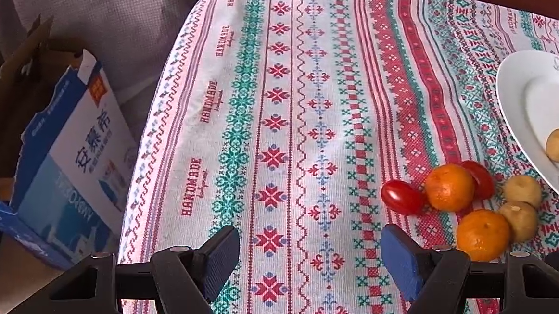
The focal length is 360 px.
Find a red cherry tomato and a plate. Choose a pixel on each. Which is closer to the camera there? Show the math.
Red cherry tomato: at (400, 196), depth ≈ 21.1 cm
Plate: at (544, 90), depth ≈ 29.7 cm
Compare the depths: 21.1 < 29.7
Closer to the camera: red cherry tomato
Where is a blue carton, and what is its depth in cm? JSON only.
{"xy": [49, 127], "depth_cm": 32.5}
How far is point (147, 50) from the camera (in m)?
0.48
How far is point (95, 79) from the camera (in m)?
0.41
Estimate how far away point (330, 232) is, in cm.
20.3
